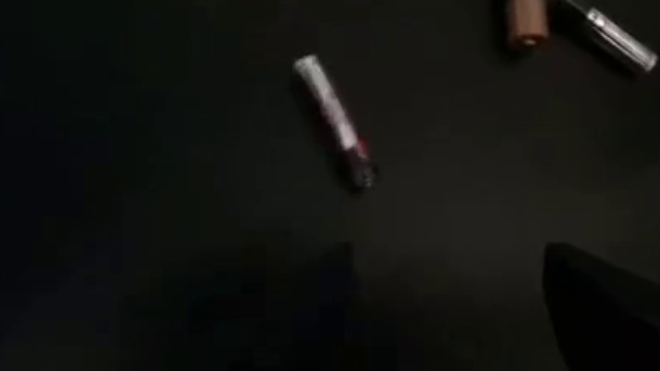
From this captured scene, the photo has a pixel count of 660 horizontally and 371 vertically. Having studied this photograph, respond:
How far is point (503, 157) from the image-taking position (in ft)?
0.588

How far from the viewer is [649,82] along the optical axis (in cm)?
18.9

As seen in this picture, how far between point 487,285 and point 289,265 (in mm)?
65

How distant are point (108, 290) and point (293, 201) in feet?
0.190

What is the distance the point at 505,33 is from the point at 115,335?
0.160 meters

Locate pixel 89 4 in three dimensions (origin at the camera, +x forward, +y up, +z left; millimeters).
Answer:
(172, 56, 73)

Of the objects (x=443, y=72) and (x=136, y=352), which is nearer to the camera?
(x=136, y=352)

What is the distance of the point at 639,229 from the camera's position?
18.1 cm

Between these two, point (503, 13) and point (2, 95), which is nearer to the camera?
point (2, 95)

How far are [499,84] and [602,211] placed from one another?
0.059 m

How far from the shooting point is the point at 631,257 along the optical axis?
179 millimetres

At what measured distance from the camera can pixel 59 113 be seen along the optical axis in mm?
166

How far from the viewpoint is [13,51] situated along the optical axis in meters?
0.168

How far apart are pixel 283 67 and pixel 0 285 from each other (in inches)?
3.99

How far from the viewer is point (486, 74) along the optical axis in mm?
183

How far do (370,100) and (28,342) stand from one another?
12.1cm

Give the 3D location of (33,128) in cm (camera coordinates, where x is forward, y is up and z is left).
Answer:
(16.5, 1.7, 8.5)

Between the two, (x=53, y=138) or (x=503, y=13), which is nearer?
(x=53, y=138)

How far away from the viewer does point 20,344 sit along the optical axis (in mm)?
157

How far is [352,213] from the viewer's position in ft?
0.561

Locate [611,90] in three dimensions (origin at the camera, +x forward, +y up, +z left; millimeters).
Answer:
(187, 36, -107)
